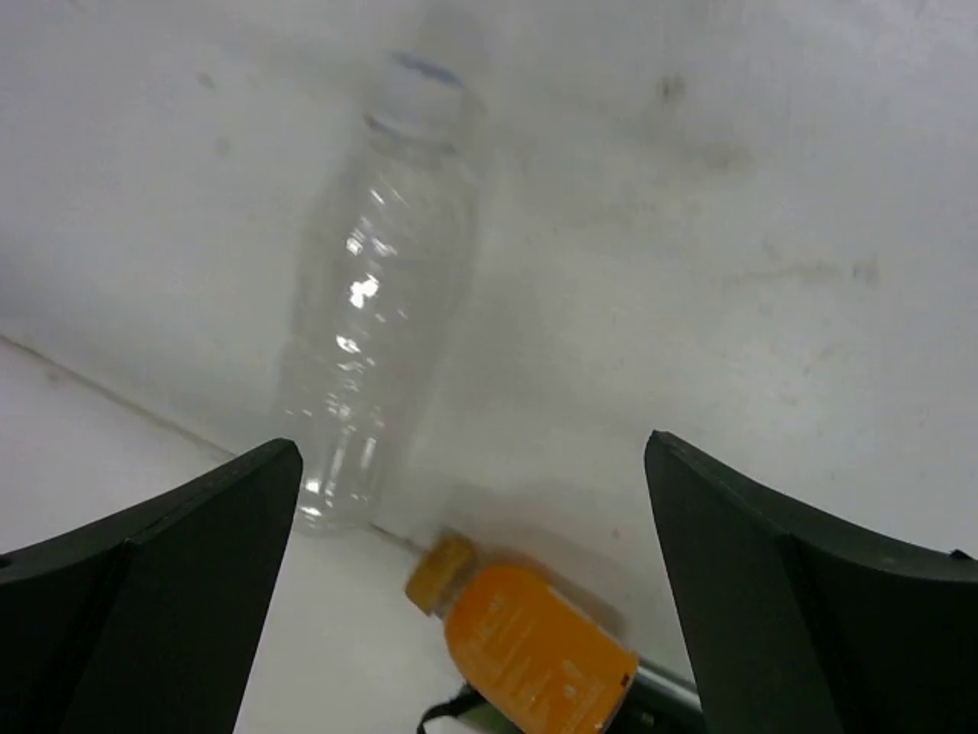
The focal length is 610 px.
Q1. By how much, and which way, is the orange bottle at <531, 653> off to the side of the gripper? Answer in centimeters. Use a full sentence.
A1. The horizontal offset in the image from the tool tip to the orange bottle at <531, 653> is 2.4 centimeters to the right.

Q2. left shift needed to align gripper with the white cap at <419, 100>? Return a boolean.
A2. True

Q3. how much distance between gripper fingers and the plain bottle at <385, 263>
Answer in centimeters. Reply in plain English.
A3. Straight-line range from the fingertips to the plain bottle at <385, 263>: 15.7 centimeters.

Q4. What's the approach distance from the fingertips to the white cap at <419, 100>? Answer in centimeters. Use a full sentence.
A4. In the pointing direction, the distance still to close between the jaws and the white cap at <419, 100> is 16.2 centimeters.

Q5. Tell me the distance from the camera to the orange bottle at <531, 653>. Answer in centimeters. Use a full sentence.
A5. From where the picture was taken, the orange bottle at <531, 653> is about 28.9 centimeters away.

